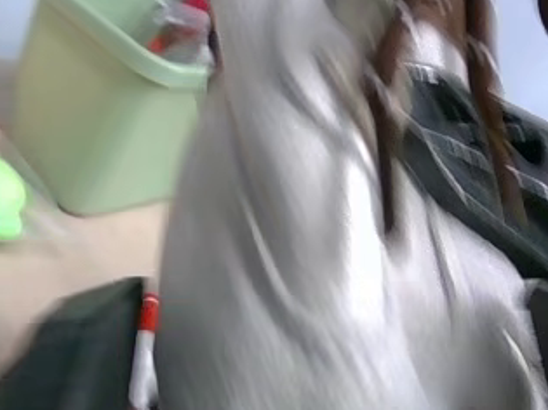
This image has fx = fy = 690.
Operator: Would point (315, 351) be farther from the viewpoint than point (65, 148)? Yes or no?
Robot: no
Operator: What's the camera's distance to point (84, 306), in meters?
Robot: 0.082 m
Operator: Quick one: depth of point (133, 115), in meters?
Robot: 0.482 m
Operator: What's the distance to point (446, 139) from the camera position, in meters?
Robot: 0.100 m
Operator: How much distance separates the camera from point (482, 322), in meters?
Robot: 0.095 m
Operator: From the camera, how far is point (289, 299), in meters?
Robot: 0.086 m
